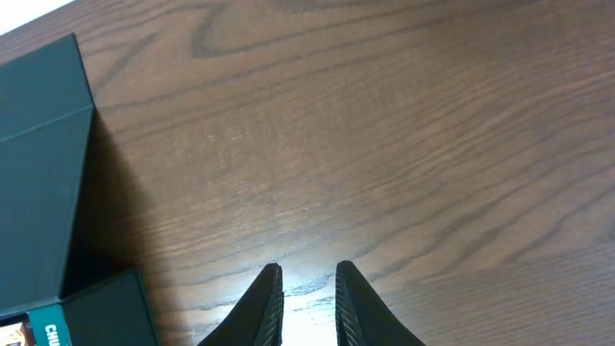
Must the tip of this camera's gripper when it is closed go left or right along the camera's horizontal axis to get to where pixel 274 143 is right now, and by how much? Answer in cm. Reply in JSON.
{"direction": "left", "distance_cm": 2.7}

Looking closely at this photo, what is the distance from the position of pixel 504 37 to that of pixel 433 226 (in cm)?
15.9

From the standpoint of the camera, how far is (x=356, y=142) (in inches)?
10.48

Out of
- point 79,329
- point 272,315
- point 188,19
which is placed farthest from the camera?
point 188,19

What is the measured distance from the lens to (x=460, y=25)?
247 millimetres

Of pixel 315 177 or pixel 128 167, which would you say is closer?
pixel 315 177

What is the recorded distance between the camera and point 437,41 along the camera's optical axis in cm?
25.1

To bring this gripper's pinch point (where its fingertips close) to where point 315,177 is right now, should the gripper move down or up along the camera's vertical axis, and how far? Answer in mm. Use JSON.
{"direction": "up", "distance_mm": 30}

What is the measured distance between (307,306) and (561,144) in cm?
24.5

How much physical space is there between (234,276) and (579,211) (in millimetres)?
289

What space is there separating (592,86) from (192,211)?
1.132 feet

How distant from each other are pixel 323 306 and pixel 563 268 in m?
0.194

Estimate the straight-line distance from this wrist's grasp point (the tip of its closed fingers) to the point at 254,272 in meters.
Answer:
0.207

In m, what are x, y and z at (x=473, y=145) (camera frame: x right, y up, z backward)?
(0.135, 0.021, -0.249)

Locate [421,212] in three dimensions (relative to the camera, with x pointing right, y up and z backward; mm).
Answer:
(97, -34, -258)

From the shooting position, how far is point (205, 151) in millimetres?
292

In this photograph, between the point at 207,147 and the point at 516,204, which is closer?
the point at 516,204

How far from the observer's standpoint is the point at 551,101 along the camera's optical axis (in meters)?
0.238

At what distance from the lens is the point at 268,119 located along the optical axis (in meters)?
0.280

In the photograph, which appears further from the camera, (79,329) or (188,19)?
(188,19)

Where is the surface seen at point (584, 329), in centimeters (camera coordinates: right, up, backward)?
(21.6, -12.2, -23.9)

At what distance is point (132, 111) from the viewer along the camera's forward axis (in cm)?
30.5

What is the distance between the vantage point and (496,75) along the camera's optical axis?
0.801 feet

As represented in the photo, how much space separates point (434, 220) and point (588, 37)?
17.7cm

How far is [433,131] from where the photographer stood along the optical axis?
254 mm

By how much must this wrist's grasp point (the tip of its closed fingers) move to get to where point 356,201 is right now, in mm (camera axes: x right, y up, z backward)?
(45, 9, -173)

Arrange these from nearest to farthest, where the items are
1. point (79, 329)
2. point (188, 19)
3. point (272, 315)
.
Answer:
point (272, 315) < point (79, 329) < point (188, 19)
